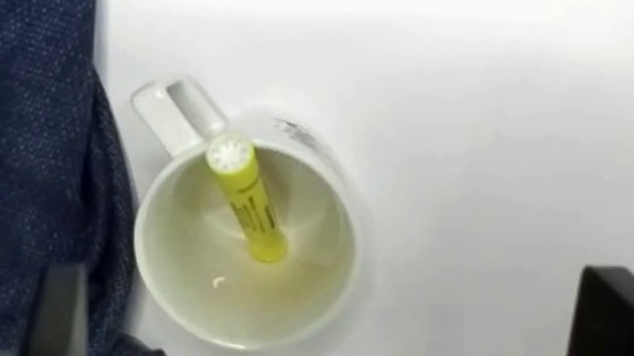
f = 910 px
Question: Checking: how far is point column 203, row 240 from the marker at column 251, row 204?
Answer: 0.076 metres

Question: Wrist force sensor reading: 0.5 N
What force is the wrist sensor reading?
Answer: 0.5 N

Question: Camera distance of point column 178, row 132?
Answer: 0.375 metres

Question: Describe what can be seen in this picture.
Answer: A white mug stands on a plain white surface, seen from above, with a yellow tube that has a white end leaning inside it. Dark blue fabric runs along the left side. Dark gripper parts show at the lower left and lower right edges.

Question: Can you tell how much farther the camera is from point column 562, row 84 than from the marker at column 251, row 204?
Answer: 0.058 metres

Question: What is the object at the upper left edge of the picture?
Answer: Dark blue fabric

